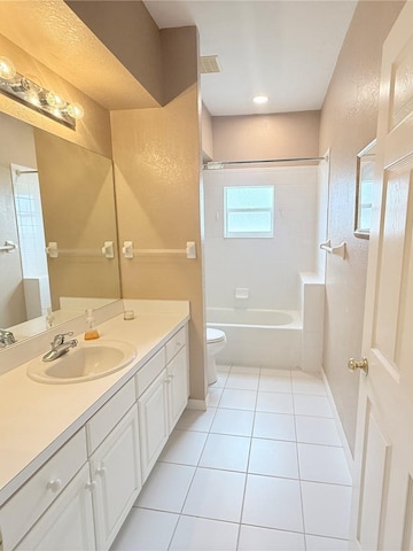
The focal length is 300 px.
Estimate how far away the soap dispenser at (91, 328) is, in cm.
182.6
